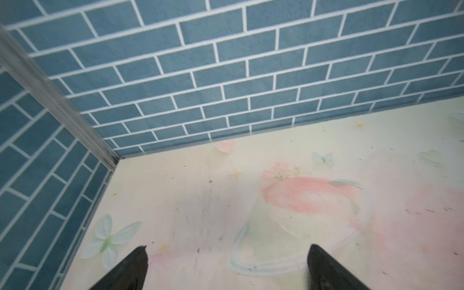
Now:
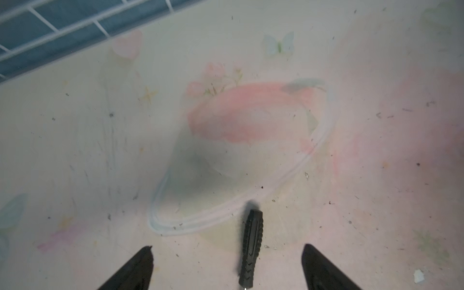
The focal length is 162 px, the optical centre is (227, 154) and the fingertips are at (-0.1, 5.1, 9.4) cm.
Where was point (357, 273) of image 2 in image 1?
out of view
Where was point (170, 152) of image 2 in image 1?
[249, 211]
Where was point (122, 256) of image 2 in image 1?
[203, 286]
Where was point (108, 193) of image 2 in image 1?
[200, 232]
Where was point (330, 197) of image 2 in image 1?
[383, 267]
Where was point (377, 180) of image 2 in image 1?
[422, 261]
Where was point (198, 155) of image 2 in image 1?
[270, 216]
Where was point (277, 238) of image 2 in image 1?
out of view
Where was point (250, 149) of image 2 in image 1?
[309, 219]
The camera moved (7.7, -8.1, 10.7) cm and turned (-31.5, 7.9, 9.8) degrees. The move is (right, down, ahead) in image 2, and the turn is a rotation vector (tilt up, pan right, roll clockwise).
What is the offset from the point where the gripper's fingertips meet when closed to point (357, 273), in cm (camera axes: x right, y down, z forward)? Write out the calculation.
Same point in image 1: out of view, so can't triangulate
Depth by eye ≈ 17.1 cm
Right of the camera ≈ 13.8 cm
Down from the camera ≈ 11.7 cm
From the fingertips = (right, down, depth) - fingertips = (13.8, 11.7, 17.1) - (-0.1, 5.1, 9.4) = (13.9, 6.6, 7.7) cm
If I closed now, would that point be between the fingertips? no
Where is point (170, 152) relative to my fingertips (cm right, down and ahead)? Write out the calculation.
Same point in image 1: (249, 211)
Lens distortion: small
Without the rotation = (249, 211) rotated by (31.5, -7.9, -9.8) degrees = (227, 117)
Parallax in x = 227 - 170 = 57 px
Pixels from centre = 227 - 227 = 0 px
Depth = (focal length · move right - pixels from centre · move ahead) / parallax = (162 · 7.7 - 0 · 10.7) / 57 = (1247.4 - 0) / 57 = 1247.4 / 57 = 21.9 cm
Right of the camera = (x - centre x) · depth / focal length = (170 - 227) · 21.9 / 162 = -7.7 cm
Down from the camera = (y - centre y) · depth / focal length = (152 - 154) · 21.9 / 162 = -0.3 cm
From the fingertips = (right, down, depth) - fingertips = (-7.7, -0.3, 21.9) - (-0.1, 5.1, 9.4) = (-7.6, -5.4, 12.5) cm
If I closed now, would that point be between the fingertips? no
